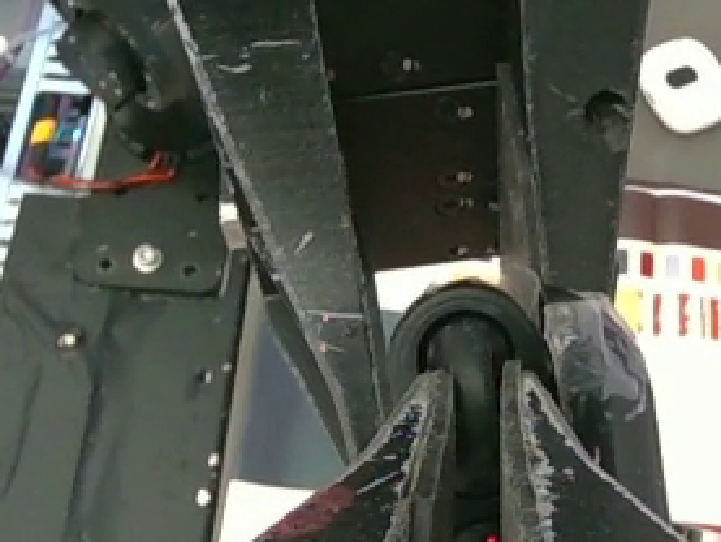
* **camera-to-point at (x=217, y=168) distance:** 53.3 centimeters
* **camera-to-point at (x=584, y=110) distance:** 15.9 centimeters
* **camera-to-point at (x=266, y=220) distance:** 16.2 centimeters
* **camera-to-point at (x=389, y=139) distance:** 19.1 centimeters
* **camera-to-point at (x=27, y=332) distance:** 50.6 centimeters
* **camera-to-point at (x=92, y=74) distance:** 45.3 centimeters
